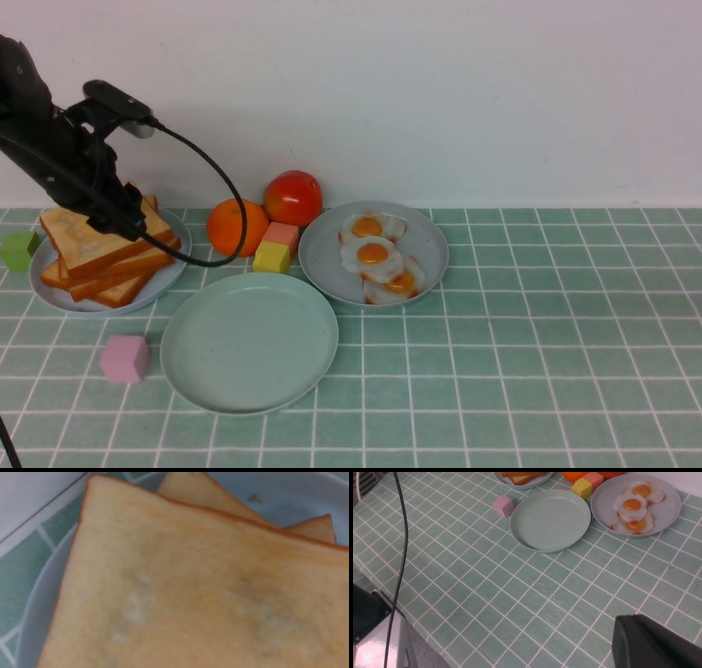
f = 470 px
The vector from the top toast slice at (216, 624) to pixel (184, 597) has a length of 1.5 cm.
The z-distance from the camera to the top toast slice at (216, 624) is 16.5 cm.
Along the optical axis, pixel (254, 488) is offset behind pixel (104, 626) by 4.3 cm.
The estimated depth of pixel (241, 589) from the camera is 16.5 cm.
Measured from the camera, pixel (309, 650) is 16.0 cm away.
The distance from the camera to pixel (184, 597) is 16.7 cm.
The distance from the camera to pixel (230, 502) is 18.9 cm.
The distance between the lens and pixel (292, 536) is 16.9 cm.
